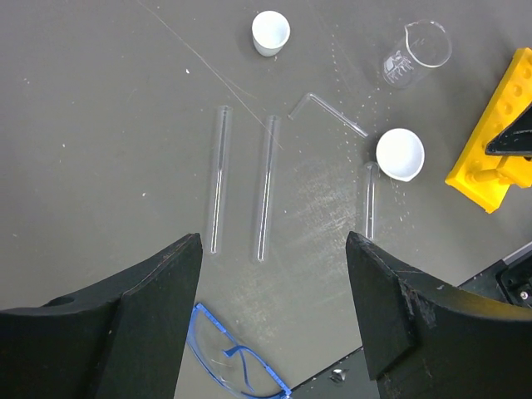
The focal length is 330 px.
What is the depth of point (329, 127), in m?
0.42
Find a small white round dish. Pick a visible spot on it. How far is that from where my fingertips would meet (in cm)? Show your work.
Where the fingertips would meet: at (272, 241), depth ≈ 14.9 cm
Small white round dish: at (400, 149), depth ≈ 41.3 cm
Ahead = object depth - fingertip depth = 41.3 - 14.9 = 26.4 cm
Right of the fingertips ≈ 16.5 cm
Down from the fingertips ≈ -8.4 cm
Distance = √(ahead² + right² + down²) = √(26.4² + 16.5² + (-8.4)²) = 32.2 cm
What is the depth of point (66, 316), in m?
0.06
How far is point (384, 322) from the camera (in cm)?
9.7
